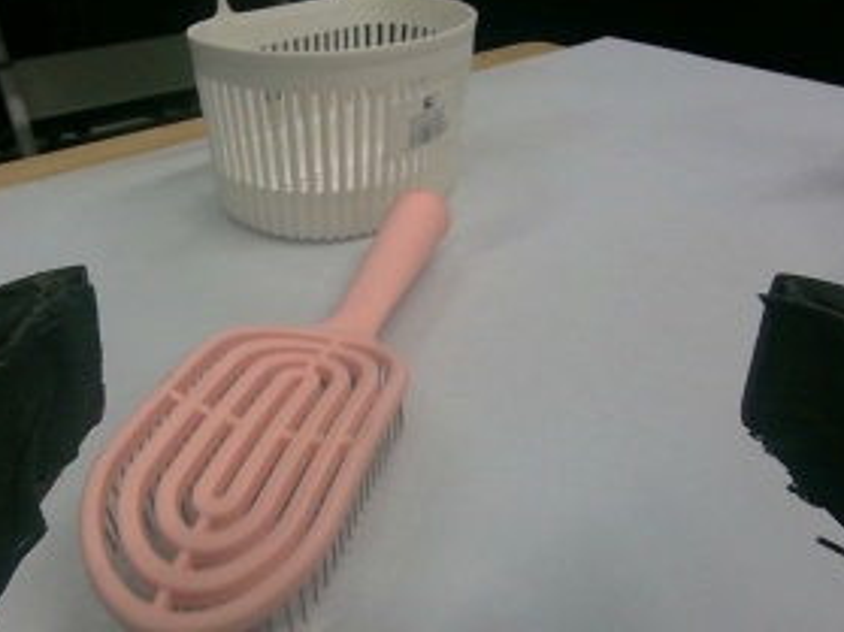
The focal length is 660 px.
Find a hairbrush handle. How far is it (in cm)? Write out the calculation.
Pixel: (415, 225)
Edges: (367, 252), (411, 279)
Size in pixels = sqrt((411 - 367)^2 + (279 - 252)^2) = 52 px
True size: about 2.3 cm
Depth = focal length * true size / size in pixels = 660 * 2.3 / 52 = 29.2 cm
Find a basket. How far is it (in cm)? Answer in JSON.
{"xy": [331, 74], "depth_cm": 29.5}
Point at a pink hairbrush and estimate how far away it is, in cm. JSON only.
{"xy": [240, 458], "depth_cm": 18.9}
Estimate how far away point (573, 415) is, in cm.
24.3
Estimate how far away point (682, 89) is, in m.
0.57
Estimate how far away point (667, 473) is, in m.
0.22
